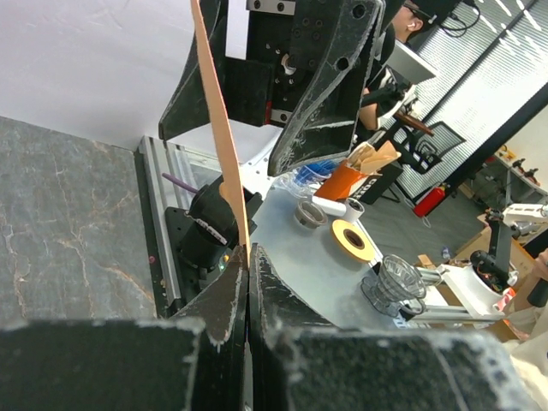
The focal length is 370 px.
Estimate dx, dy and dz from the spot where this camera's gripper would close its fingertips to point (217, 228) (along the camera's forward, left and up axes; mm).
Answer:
(324, 64, -10)

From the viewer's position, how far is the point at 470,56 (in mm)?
3855

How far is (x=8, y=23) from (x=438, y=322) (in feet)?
3.233

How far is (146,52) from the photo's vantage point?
2.029 feet

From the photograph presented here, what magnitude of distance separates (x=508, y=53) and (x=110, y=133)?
4.150m

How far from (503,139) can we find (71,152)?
13.147 feet

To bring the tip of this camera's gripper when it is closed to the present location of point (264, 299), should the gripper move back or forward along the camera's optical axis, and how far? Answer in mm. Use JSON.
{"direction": "back", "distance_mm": 62}

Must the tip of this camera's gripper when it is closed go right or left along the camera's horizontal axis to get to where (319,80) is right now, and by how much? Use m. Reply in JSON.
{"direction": "right", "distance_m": 0.038}

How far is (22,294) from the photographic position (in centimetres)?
37.8

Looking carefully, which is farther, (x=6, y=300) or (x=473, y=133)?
(x=473, y=133)

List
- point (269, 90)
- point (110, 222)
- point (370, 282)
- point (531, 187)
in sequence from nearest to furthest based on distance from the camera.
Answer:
point (269, 90) → point (110, 222) → point (370, 282) → point (531, 187)

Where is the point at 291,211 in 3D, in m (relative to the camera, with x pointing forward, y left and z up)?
(0.837, -0.038, -0.014)

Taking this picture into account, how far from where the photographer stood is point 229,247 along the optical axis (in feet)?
1.638

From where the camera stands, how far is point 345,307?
688 millimetres

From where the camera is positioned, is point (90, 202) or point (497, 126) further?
point (497, 126)

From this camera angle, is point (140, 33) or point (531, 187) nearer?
point (140, 33)

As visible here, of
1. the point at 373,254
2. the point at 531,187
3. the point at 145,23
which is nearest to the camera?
the point at 145,23

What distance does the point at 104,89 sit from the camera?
24.93 inches

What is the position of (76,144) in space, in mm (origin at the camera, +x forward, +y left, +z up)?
(599, 331, 103)

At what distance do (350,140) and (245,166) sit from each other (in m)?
0.272

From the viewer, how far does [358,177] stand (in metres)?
0.888

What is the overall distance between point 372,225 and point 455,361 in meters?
3.140

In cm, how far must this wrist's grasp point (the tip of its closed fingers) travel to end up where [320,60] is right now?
17.1

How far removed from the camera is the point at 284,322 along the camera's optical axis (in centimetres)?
7.3

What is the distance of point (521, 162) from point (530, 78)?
845 millimetres

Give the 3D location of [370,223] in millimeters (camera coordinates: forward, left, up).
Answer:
(3074, -782, -151)

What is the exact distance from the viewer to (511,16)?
3.686 m
